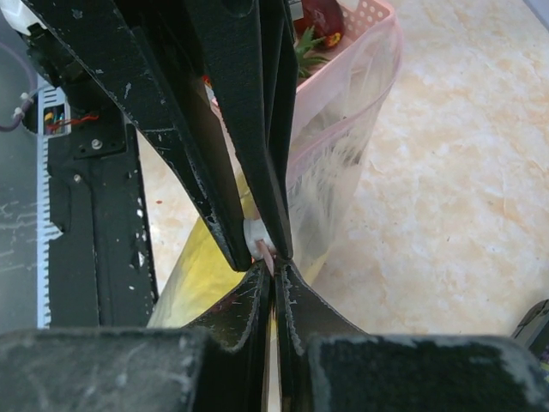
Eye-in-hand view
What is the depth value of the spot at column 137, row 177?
~0.500m
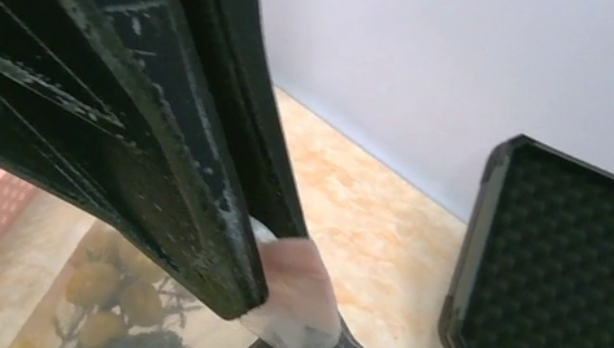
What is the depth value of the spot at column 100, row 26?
~0.063m
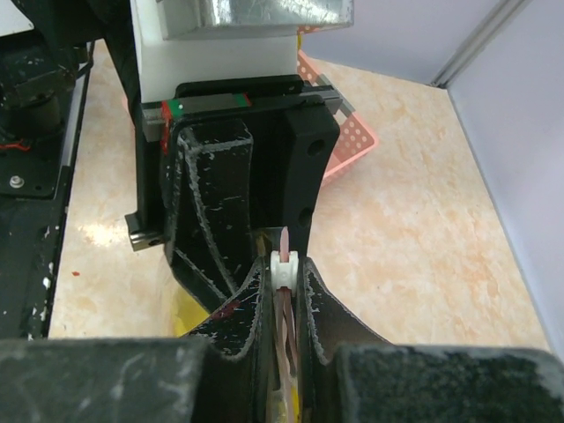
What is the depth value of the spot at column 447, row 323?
~0.546m
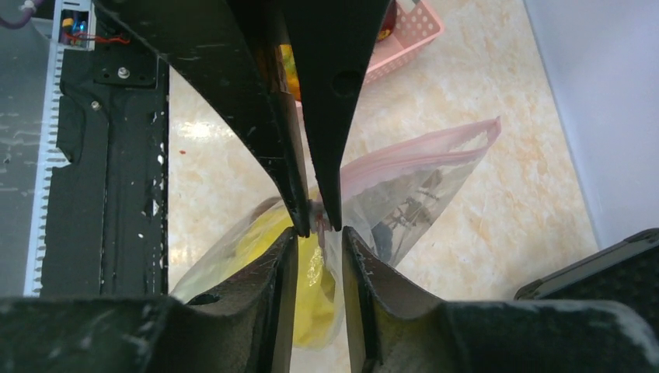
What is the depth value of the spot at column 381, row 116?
~0.534m
